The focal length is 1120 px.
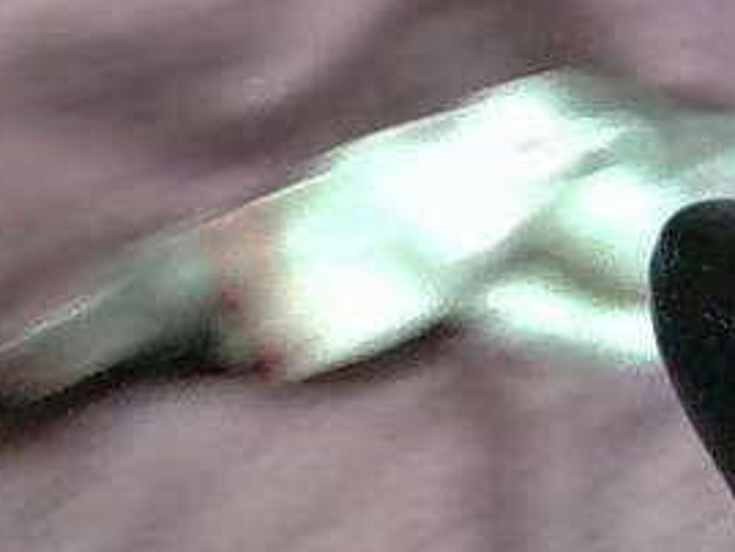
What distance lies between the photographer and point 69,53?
188mm

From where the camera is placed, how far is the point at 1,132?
180mm

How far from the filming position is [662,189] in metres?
0.266

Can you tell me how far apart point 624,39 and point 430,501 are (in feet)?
0.382

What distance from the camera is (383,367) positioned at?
9.16 inches

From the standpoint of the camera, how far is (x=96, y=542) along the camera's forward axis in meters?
0.188

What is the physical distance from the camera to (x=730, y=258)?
0.310 ft

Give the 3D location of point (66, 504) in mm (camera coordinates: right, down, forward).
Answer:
(-52, 39, 189)

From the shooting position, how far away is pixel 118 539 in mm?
189

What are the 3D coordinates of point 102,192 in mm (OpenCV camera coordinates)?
(-48, -15, 195)

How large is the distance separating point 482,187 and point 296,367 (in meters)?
0.059

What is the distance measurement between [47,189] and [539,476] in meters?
0.109

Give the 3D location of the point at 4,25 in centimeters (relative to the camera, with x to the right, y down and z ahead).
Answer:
(-6.2, -4.2, 18.0)

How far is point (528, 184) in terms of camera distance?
0.821 feet

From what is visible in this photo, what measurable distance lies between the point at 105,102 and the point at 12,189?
2.5cm

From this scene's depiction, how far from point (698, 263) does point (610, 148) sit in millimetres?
164

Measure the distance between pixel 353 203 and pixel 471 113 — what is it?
0.037 metres

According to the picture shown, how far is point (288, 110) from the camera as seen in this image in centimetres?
22.1
